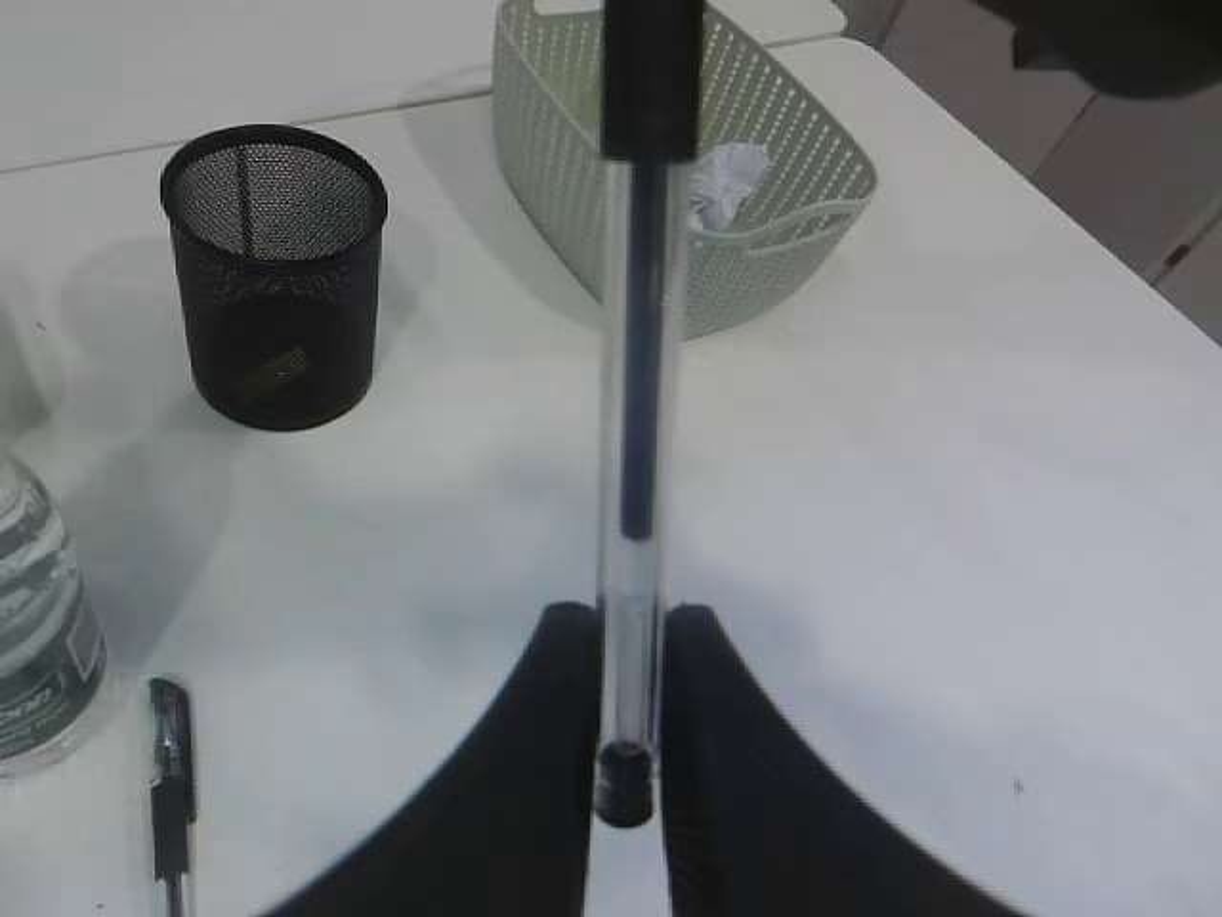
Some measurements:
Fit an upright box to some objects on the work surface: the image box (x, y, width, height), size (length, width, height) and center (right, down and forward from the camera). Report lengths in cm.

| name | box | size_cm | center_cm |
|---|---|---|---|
| black mesh pen holder | [160, 126, 228, 304] | [8.2, 7.8, 10.1] | [-14.2, -7.3, 40.5] |

